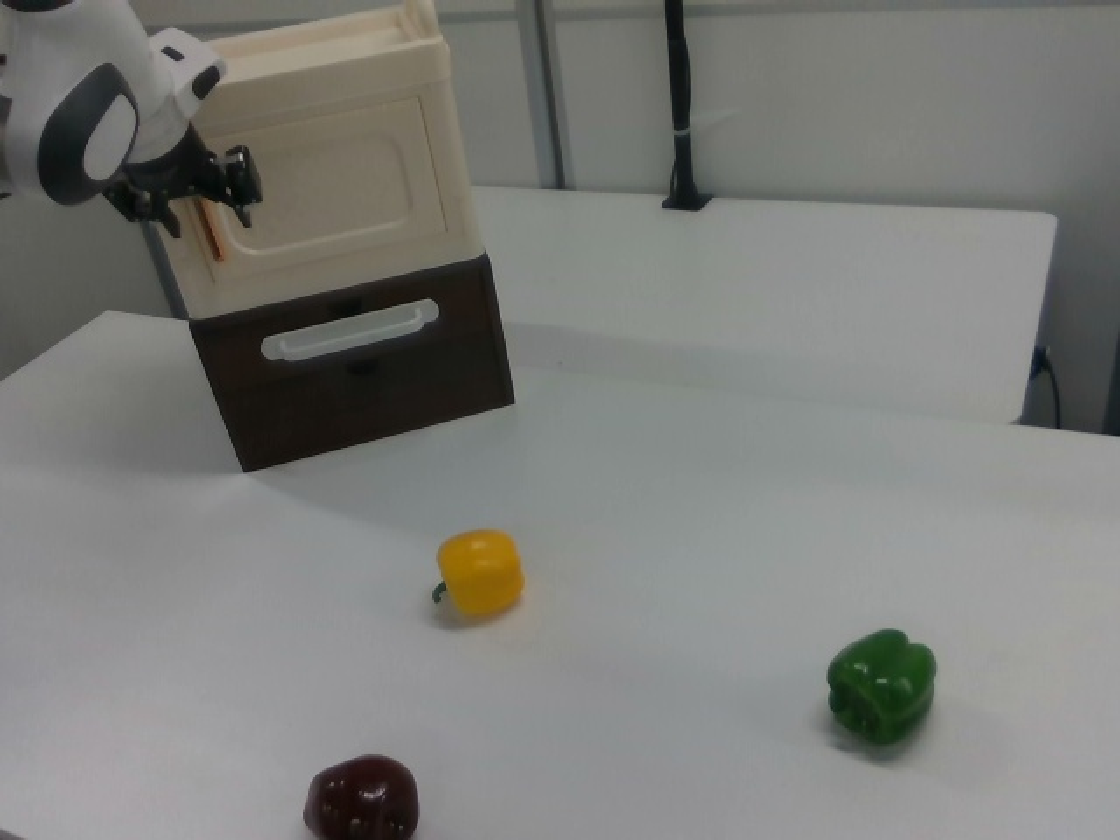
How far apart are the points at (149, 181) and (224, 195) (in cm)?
8.9
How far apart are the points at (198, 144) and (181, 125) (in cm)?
5.3
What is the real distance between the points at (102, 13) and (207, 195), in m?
0.255
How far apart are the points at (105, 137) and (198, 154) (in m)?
0.173
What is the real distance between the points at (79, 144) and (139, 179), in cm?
18.2
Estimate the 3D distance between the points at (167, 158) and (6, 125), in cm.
18.0
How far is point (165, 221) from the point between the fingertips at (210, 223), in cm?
5.0
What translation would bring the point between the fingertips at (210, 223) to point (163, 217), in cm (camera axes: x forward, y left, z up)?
-3.7, 3.6, -0.1
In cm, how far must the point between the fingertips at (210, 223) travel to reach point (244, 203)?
5.9
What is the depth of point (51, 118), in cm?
78.2
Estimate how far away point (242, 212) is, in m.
1.090
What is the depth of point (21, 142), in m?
0.782
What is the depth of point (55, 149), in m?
0.786
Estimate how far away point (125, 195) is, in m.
1.027
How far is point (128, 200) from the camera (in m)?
1.040
